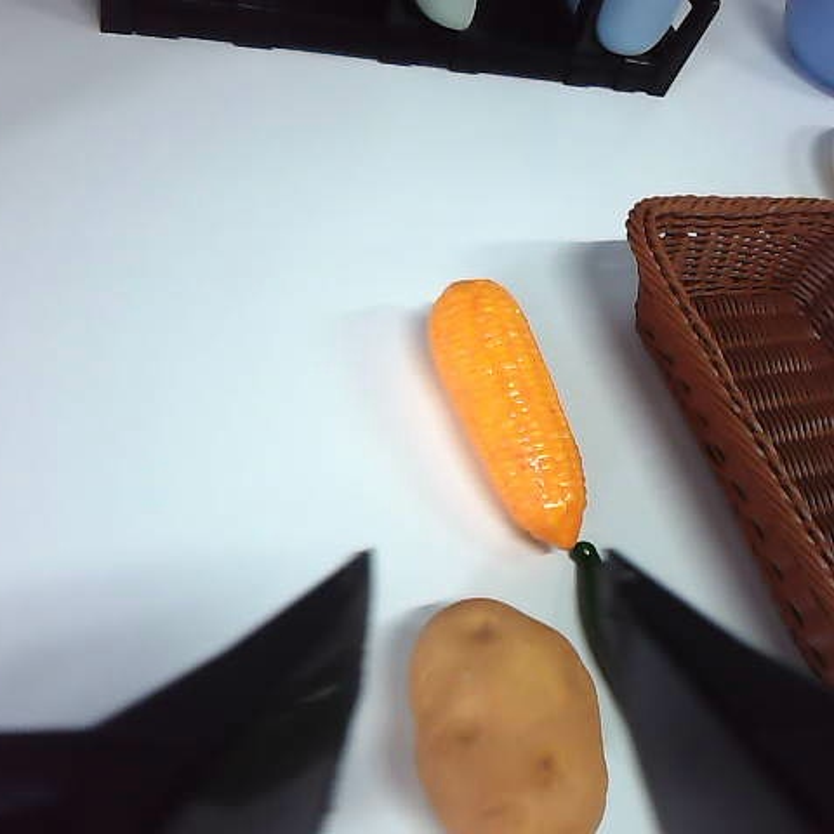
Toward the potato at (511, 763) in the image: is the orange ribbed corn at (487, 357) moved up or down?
down

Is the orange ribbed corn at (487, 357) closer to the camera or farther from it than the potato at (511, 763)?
farther

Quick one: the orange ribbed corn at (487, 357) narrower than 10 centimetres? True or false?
true

